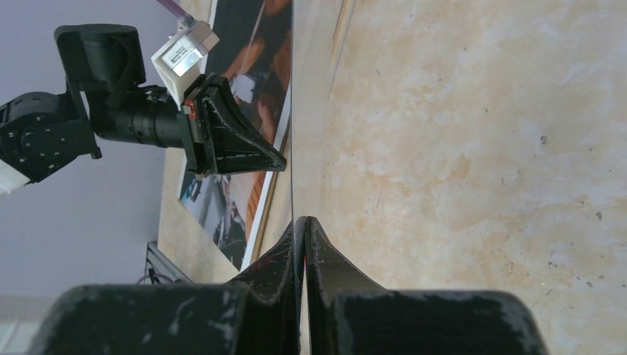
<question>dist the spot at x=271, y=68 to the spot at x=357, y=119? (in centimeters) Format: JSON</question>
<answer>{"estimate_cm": 17.4}</answer>
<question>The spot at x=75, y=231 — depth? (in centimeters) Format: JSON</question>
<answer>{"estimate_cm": 69.9}</answer>
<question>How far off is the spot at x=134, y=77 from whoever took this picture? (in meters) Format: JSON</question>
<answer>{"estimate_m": 0.325}</answer>
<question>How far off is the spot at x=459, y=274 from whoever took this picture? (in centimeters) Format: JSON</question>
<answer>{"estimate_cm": 25.0}</answer>
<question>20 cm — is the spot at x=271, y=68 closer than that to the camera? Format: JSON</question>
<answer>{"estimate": false}</answer>
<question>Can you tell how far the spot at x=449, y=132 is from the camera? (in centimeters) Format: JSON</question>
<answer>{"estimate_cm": 26.0}</answer>
